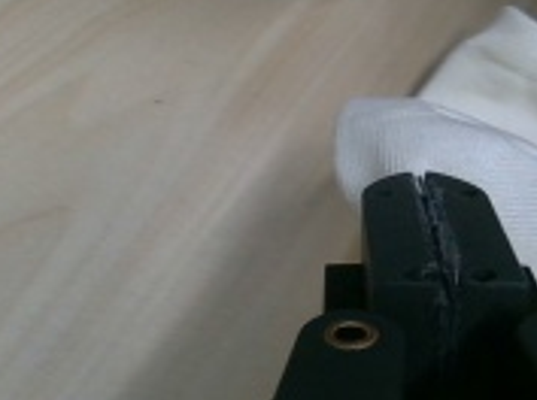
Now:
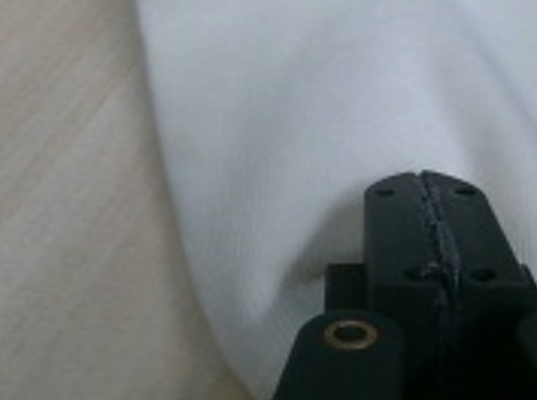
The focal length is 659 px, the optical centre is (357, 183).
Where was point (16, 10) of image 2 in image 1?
hidden
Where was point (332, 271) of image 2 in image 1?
on the gripper
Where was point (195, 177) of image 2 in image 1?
hidden
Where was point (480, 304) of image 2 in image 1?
on the gripper
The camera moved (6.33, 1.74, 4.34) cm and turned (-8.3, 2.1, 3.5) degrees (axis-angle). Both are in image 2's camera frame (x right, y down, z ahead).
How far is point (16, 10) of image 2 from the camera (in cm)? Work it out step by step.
In image 1: hidden, so can't triangulate
Depth ≈ 12.2 cm
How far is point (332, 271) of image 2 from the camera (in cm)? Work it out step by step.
In image 1: it moves with the camera, so can't triangulate
Depth ≈ 8.3 cm
